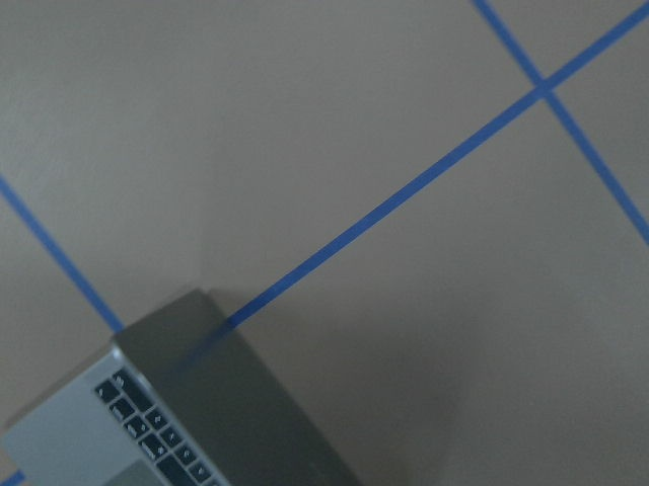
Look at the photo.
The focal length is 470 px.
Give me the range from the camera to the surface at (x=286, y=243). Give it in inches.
15.3
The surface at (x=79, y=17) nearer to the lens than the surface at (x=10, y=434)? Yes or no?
No.
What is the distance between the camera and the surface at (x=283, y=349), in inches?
15.8
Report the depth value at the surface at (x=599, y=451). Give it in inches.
16.0
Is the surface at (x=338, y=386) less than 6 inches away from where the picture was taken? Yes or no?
No.
